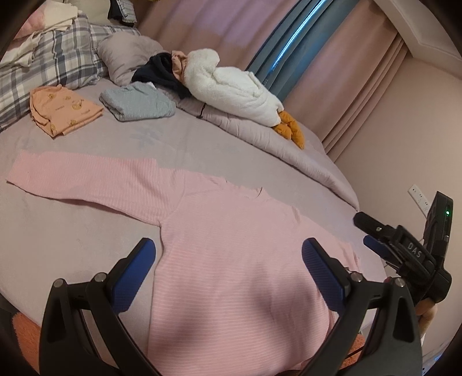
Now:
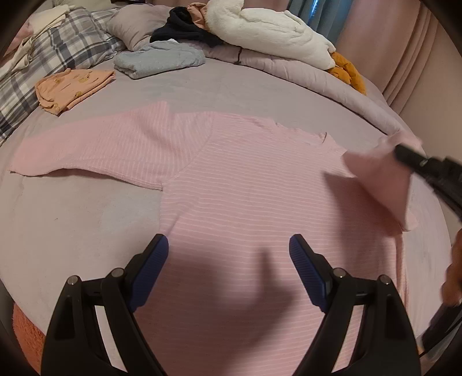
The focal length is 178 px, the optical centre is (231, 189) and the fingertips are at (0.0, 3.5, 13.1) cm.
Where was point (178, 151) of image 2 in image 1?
[166, 200]
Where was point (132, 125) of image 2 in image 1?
[129, 172]
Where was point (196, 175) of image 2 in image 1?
[179, 219]
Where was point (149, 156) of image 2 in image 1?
[146, 201]
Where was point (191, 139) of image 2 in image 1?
[173, 191]
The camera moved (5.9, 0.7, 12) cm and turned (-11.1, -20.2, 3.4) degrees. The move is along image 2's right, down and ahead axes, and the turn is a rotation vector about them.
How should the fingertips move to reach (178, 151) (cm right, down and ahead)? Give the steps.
Match in image 1: (166, 200)
Lens distortion: small
With the camera's turn undone = (166, 200) rotated by (11.1, 20.2, -3.4) degrees = (231, 167)
Disparity in x = 231 - 178 = 53 px
Pixels from centre = 231 - 231 = 0 px
Depth = (focal length · move right - pixels from centre · move ahead) / disparity = (178 · 5.9 - 0 · 12) / 53 = (1050.2 - 0) / 53 = 1050.2 / 53 = 19.8 cm
Right of the camera ≈ -6.2 cm
Down from the camera ≈ -4.4 cm
From the fingertips = (right, down, depth) - fingertips = (-6.2, -4.4, 19.8) - (0.0, 3.5, 13.1) = (-6.2, -7.9, 6.7) cm
Between the fingers? no
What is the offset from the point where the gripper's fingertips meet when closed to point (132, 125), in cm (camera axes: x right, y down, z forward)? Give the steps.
Match in image 1: (129, 172)
Lens distortion: significant, but it mostly cancels in the depth
With the camera's turn undone = (129, 172) rotated by (11.1, 20.2, -3.4) degrees = (197, 144)
Disparity in x = 197 - 132 = 65 px
Pixels from centre = 197 - 231 = -34 px
Depth = (focal length · move right - pixels from centre · move ahead) / disparity = (178 · 5.9 - (-34) · 12) / 65 = (1050.2 - (-408)) / 65 = 1458.2 / 65 = 22.4 cm
Right of the camera ≈ -14.8 cm
Down from the camera ≈ -9.6 cm
From the fingertips = (right, down, depth) - fingertips = (-14.8, -9.6, 22.4) - (0.0, 3.5, 13.1) = (-14.8, -13.1, 9.3) cm
Between the fingers? no
